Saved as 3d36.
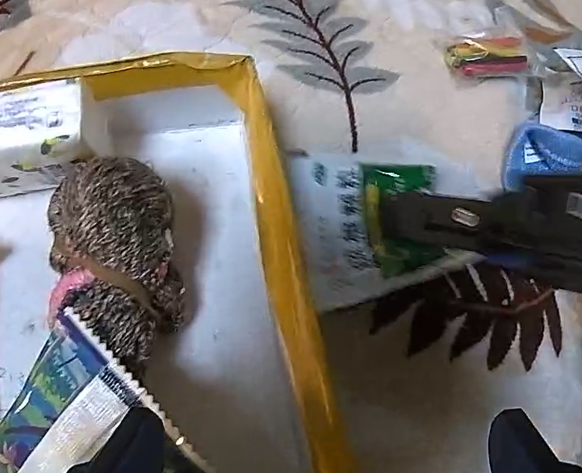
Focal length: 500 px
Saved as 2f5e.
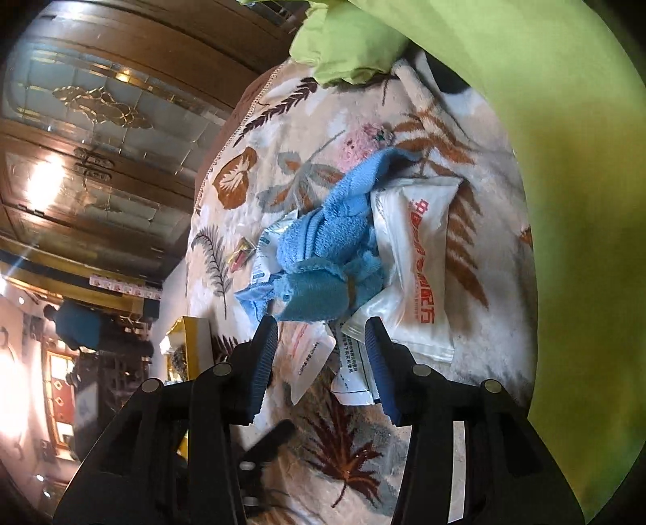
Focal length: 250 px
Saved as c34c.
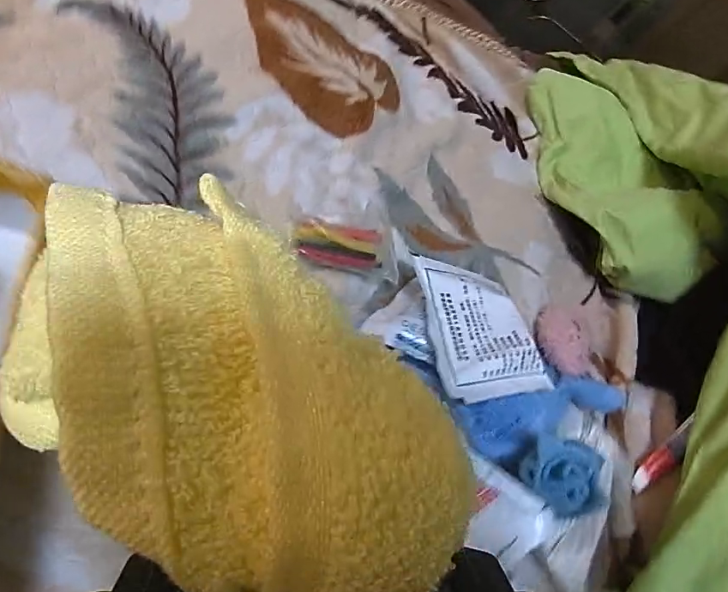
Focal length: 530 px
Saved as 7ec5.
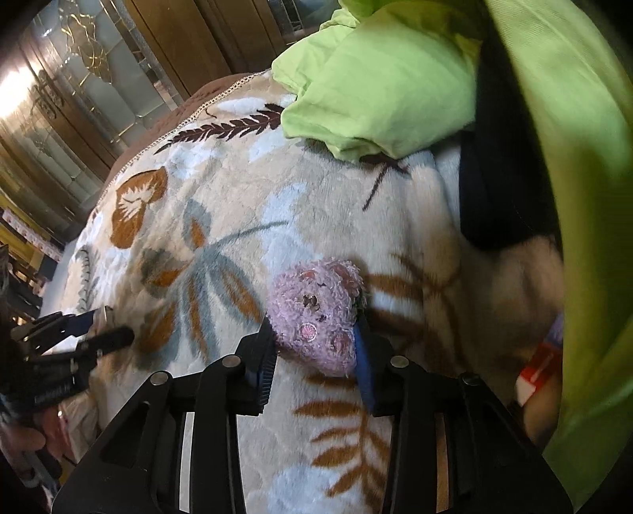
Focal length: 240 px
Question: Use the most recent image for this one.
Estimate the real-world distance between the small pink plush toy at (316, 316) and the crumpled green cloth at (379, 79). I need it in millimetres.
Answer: approx. 121 millimeters

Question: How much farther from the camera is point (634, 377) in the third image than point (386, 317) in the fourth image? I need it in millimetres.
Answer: 285 millimeters

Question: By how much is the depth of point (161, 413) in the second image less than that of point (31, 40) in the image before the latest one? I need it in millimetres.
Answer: 189 millimeters

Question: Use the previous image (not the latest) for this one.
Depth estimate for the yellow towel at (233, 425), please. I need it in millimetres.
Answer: approx. 74 millimeters

